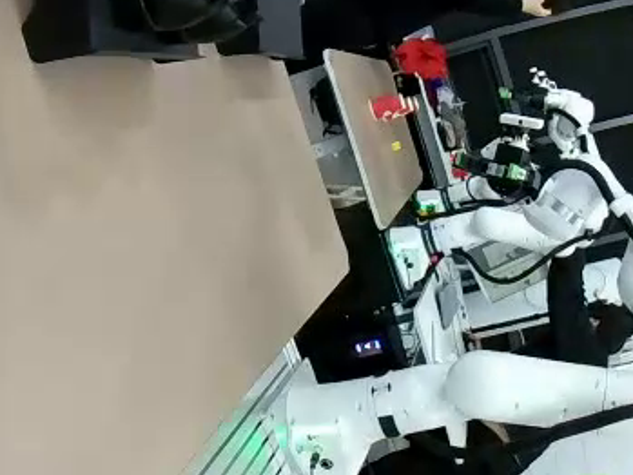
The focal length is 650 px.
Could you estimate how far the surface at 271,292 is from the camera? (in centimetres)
85.9
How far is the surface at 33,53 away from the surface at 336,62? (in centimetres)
154.9
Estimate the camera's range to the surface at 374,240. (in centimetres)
212.0
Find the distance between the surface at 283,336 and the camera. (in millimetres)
854
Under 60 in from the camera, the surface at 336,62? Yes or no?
No
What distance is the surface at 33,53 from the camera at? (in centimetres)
52.4
